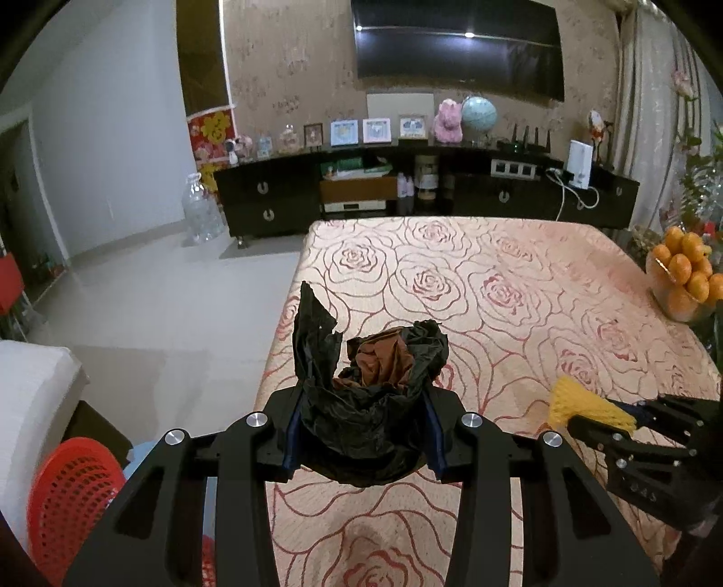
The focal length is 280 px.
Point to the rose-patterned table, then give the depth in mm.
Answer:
(497, 280), 344 mm

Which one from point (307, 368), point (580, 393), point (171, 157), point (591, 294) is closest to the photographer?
point (307, 368)

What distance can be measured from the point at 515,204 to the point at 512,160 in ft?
0.699

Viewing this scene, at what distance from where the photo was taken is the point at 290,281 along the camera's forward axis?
3.594 ft

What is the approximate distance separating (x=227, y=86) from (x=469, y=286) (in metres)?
1.745

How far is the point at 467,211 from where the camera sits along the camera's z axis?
3.780ft

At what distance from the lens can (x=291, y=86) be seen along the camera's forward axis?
1.198m

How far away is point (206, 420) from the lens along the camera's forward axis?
622mm

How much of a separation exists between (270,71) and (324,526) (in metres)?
1.823

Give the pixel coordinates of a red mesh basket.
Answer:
[68, 501]

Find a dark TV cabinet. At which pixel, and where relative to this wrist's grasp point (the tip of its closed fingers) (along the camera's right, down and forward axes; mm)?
(473, 197), offset (494, -493, 982)

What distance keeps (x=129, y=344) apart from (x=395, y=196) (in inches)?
54.18

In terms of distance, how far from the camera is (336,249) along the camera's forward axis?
437mm

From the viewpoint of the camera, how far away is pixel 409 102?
4.073ft

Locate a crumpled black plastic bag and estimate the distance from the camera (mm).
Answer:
(362, 420), 85 mm

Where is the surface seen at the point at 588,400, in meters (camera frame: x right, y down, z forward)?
(0.169, 0.074, 0.148)

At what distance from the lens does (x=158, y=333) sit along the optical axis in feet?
2.978

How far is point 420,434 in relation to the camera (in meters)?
0.091

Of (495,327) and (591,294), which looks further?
(591,294)

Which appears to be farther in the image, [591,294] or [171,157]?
[171,157]

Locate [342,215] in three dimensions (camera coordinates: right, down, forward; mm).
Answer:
(-94, -407, 1295)
